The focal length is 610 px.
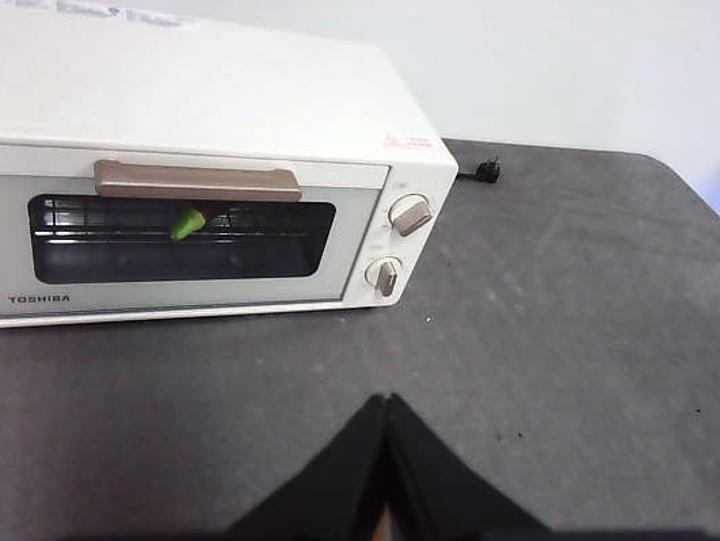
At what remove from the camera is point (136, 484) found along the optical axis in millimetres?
459

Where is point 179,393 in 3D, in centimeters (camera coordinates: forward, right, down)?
(52.2, -15.1, 10.4)

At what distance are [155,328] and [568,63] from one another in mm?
750

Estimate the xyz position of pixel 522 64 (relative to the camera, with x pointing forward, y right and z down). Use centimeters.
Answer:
(94.0, 24.7, -31.3)

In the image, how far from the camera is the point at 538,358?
0.674m

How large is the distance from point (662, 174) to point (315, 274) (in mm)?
833

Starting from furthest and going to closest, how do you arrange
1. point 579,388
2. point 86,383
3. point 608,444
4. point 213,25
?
point 579,388, point 608,444, point 213,25, point 86,383

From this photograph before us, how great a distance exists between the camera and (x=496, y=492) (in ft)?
0.284

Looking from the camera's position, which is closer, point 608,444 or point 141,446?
point 141,446

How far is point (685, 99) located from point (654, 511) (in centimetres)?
82.1

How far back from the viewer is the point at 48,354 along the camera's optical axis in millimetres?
517

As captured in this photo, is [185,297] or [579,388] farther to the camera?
[579,388]

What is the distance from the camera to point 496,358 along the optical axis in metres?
0.657

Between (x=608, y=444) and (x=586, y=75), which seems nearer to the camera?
(x=608, y=444)

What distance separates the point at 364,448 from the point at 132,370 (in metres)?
0.469

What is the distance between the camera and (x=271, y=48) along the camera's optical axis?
564mm

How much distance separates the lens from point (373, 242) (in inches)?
21.65

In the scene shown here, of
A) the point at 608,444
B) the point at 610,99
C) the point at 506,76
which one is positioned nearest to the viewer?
the point at 608,444

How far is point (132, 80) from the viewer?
0.460 meters

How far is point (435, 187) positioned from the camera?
1.717 ft

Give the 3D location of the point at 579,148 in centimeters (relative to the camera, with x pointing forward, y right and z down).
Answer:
(110.9, 39.7, -22.1)

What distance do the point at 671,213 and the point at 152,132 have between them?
0.887m

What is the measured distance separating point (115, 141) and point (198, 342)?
0.714 ft
